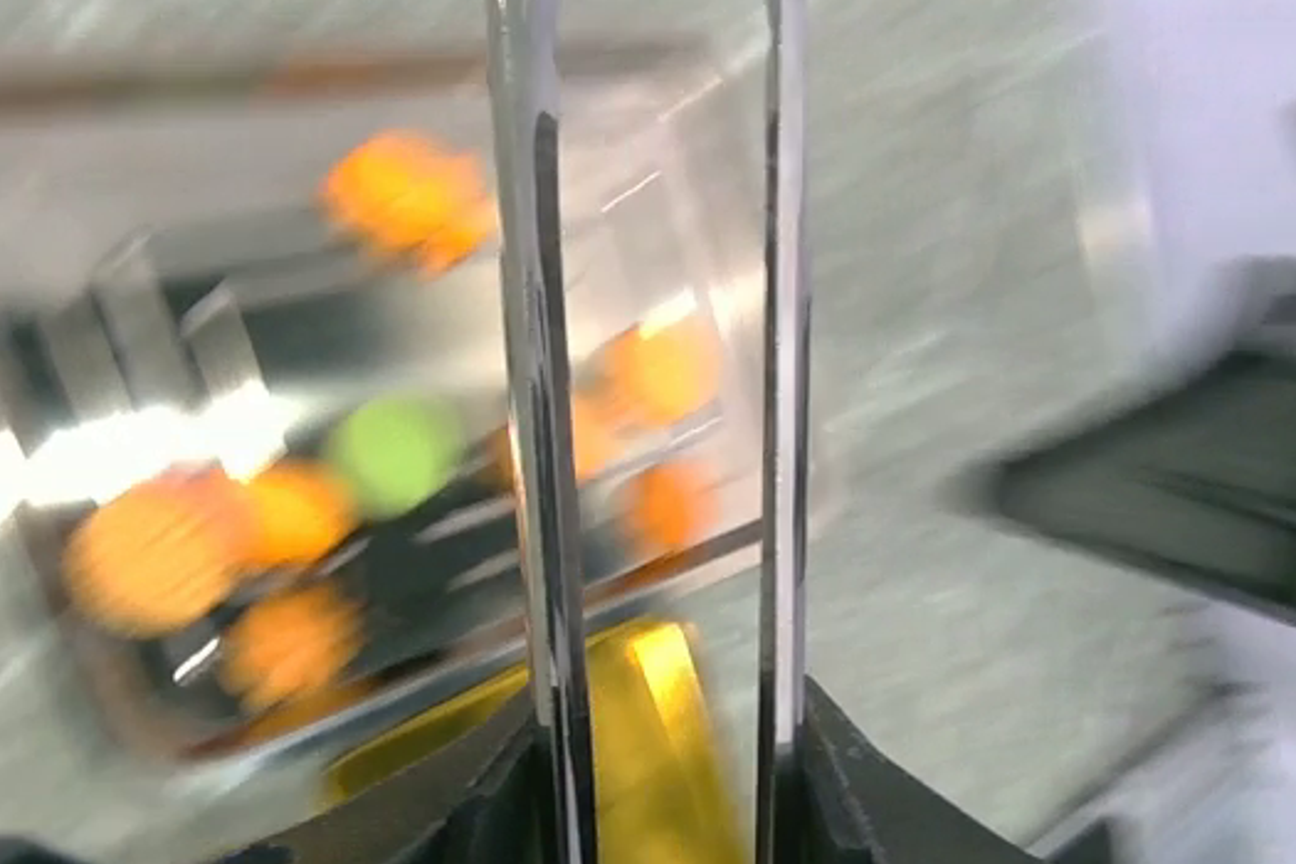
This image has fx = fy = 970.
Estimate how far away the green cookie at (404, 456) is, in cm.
37.7
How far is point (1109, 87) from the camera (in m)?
0.68
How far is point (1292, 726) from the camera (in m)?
0.75
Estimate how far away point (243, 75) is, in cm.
36.0
